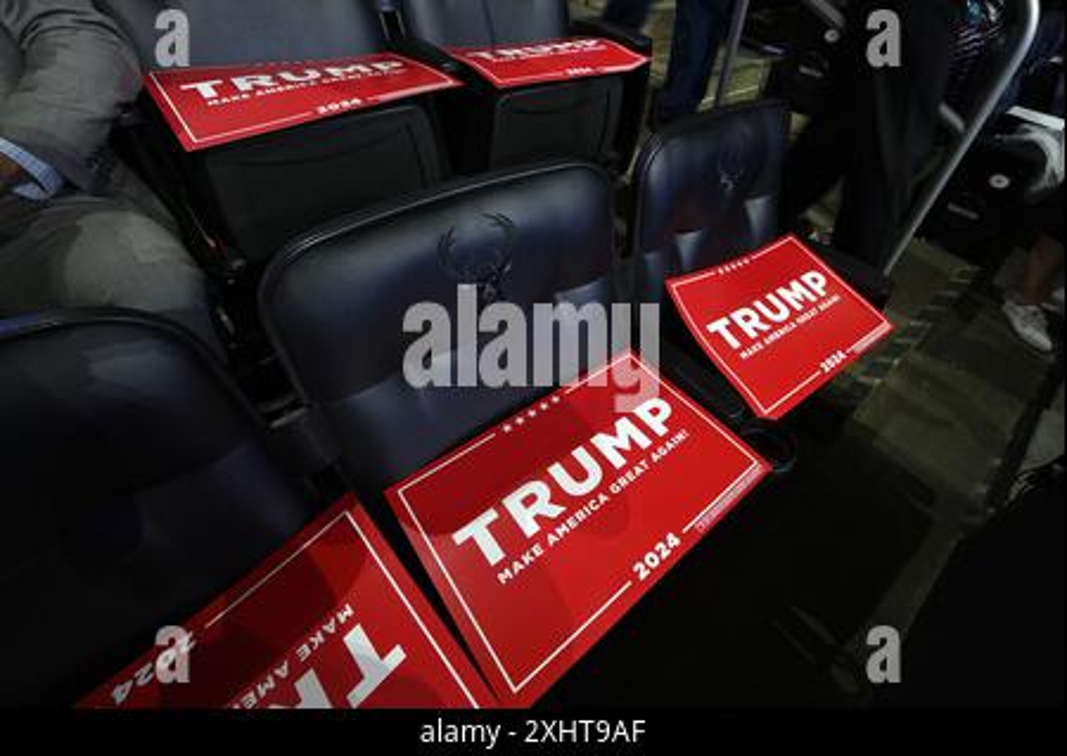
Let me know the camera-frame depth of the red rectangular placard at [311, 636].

It's roughly 669 mm from the lens.

